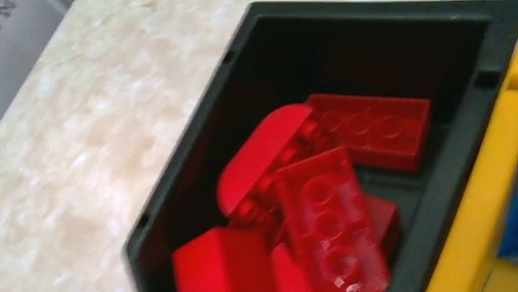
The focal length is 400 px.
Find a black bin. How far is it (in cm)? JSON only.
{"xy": [443, 53], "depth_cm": 16.2}
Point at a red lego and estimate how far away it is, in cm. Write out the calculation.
Location: (383, 131)
Edge pixels: (366, 165), (369, 97)
Apparent size = sqrt((369 - 366)^2 + (165 - 97)^2) = 68 px
Actual size ≈ 3.6 cm
Depth = focal length * actual size / apparent size = 400 * 3.6 / 68 = 21.2 cm
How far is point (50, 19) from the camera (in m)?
0.51
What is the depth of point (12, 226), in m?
0.36
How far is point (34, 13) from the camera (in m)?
0.49
